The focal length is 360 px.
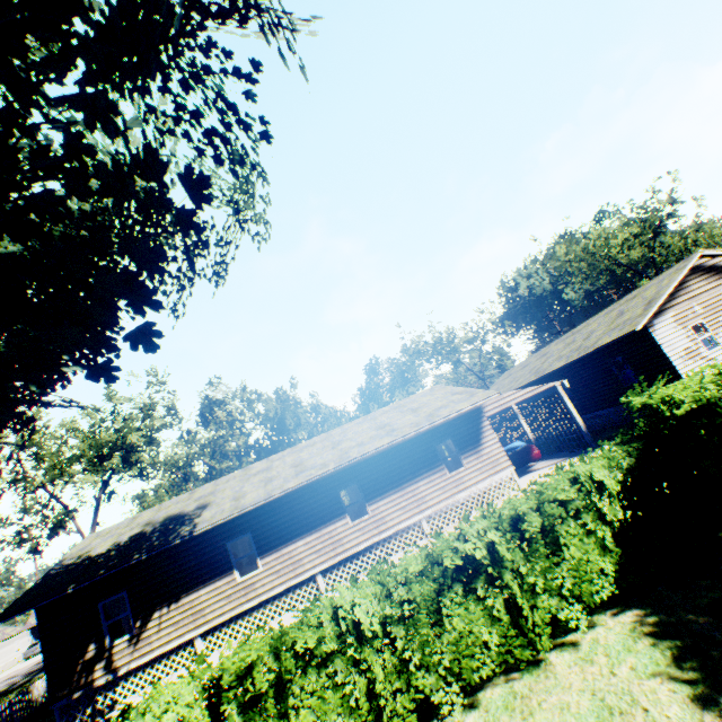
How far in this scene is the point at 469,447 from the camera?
1745 cm

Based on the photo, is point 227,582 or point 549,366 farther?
point 549,366

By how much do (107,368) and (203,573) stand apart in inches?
446

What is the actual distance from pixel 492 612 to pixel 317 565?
1088 centimetres

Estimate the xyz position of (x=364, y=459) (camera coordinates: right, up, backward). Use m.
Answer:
(0.18, -4.58, -16.77)

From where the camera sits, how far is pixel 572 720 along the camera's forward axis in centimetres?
469

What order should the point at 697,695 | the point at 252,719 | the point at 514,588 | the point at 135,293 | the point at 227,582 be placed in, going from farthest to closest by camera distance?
the point at 227,582
the point at 135,293
the point at 514,588
the point at 252,719
the point at 697,695

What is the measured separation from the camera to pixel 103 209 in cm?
1159

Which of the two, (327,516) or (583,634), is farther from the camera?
(327,516)

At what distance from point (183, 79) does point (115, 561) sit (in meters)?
16.1

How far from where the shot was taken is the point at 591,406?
74.4ft

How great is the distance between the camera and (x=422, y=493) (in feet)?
54.2

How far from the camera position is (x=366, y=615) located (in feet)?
18.6

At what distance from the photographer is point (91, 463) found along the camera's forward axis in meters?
28.8

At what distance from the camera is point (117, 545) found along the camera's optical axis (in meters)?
15.7

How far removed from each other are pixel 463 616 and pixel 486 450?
12354mm

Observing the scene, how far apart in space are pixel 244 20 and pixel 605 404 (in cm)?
2420

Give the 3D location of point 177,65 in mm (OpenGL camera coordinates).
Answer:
(-2860, 4603, -5633)

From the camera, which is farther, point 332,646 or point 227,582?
point 227,582

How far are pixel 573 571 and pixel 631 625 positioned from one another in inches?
40.5

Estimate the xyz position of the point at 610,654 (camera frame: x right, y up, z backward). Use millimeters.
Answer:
(3753, -4414, -5422)

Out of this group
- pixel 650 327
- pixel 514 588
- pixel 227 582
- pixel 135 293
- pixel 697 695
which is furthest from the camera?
pixel 650 327

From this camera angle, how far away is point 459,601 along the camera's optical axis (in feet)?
19.7
